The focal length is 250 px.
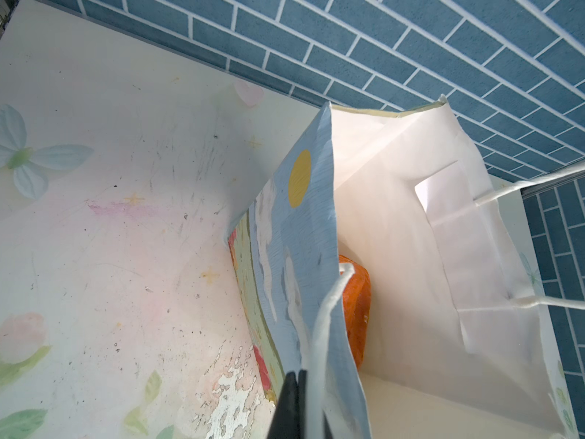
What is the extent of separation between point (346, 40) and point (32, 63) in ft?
1.470

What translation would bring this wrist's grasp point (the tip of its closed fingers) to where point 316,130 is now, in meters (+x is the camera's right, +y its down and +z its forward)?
(0.012, -0.102, 0.046)

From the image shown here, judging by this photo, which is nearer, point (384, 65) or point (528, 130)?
point (384, 65)

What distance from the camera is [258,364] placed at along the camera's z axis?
1.031 feet

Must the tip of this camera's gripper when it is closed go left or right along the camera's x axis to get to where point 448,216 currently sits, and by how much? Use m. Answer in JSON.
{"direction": "right", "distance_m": 0.115}

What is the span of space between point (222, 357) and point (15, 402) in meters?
0.203

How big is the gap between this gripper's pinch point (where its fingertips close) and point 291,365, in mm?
92

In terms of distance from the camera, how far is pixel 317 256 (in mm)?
125

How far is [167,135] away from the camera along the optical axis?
1.269 ft

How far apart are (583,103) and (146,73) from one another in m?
0.800

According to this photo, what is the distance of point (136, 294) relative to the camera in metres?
0.305

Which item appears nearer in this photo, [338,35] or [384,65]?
[338,35]

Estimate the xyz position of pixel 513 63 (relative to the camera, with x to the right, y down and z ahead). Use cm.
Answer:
(37.4, -24.4, 43.1)

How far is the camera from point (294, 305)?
15.3cm

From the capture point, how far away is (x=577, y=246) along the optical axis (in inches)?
24.83

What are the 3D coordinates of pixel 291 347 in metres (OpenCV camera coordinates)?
(0.000, 0.084, 0.166)

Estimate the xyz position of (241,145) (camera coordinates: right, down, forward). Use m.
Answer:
(-0.086, -0.113, 0.427)

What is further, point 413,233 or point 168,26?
point 168,26

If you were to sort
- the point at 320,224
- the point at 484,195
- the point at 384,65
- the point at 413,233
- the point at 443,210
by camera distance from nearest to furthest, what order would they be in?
the point at 320,224, the point at 484,195, the point at 443,210, the point at 413,233, the point at 384,65

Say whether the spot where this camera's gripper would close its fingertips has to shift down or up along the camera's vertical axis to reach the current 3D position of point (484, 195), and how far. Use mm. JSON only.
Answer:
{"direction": "up", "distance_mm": 72}

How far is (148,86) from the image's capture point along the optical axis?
0.401m

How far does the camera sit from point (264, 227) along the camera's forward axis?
0.205m

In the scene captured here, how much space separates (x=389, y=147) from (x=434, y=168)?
0.123ft

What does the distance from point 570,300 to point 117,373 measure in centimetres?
99.0

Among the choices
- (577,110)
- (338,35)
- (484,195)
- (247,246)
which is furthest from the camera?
(577,110)

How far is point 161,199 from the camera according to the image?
353mm

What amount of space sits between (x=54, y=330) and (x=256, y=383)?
9.38 inches
